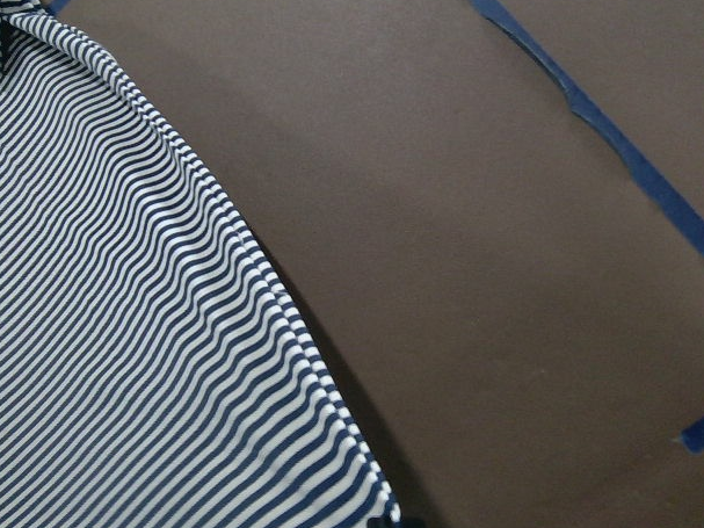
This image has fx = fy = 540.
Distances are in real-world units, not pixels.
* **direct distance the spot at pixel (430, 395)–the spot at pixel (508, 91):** 0.148 m
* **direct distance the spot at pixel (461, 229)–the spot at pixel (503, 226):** 0.020 m
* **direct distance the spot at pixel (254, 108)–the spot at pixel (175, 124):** 0.049 m
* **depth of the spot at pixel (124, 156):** 0.284 m
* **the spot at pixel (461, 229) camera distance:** 0.254 m
